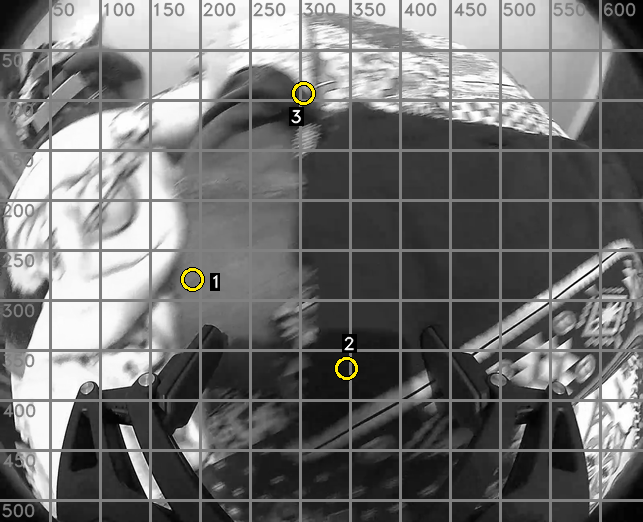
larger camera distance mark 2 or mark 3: mark 3
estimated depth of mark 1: 12.2 centimeters
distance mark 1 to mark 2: 9.3 centimeters
